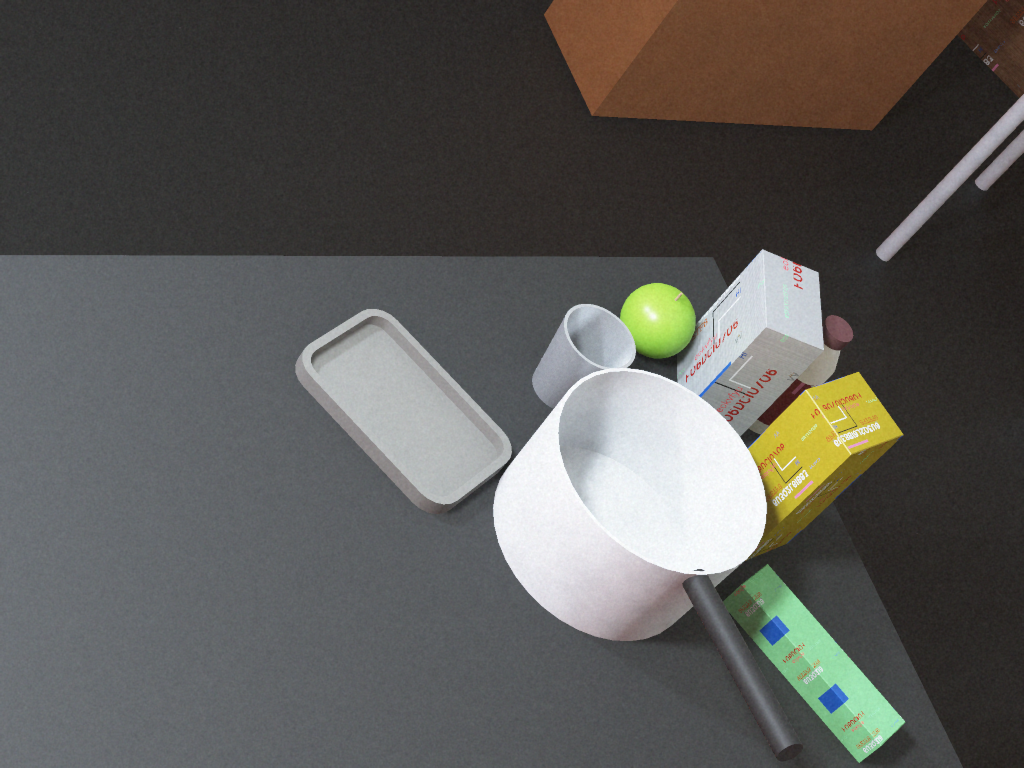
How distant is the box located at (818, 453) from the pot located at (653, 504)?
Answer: ~0.17 meters
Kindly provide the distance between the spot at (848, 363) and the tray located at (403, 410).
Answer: ~1.66 meters
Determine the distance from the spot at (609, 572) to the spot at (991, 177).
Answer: ~2.30 meters
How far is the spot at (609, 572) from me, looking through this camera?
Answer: ~1.67 meters
